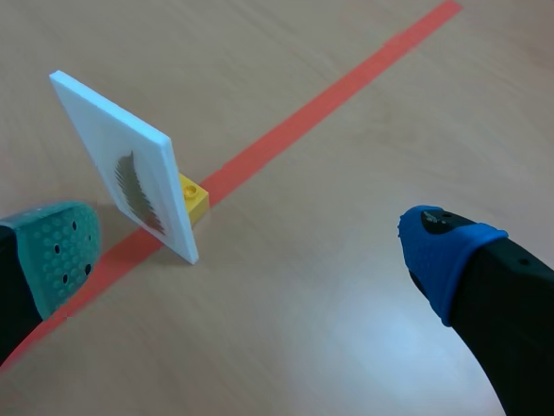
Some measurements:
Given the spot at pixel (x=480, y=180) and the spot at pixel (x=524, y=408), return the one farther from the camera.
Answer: The farther one is the spot at pixel (x=480, y=180).
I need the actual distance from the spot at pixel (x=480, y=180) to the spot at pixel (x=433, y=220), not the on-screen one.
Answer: 22 centimetres
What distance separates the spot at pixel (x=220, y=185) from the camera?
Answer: Close to 26 centimetres.
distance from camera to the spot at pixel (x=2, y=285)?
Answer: I'd estimate 8 centimetres.
